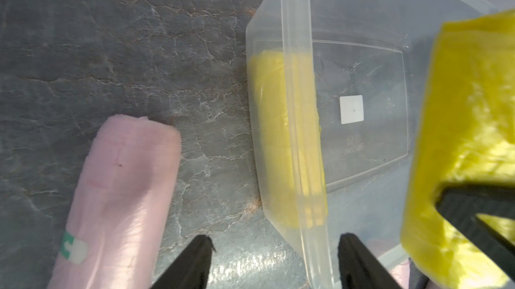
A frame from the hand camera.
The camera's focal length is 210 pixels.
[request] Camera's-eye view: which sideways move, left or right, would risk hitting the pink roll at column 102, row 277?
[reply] left
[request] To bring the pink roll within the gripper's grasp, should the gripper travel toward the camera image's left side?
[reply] yes
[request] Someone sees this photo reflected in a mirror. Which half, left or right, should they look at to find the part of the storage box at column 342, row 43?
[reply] left
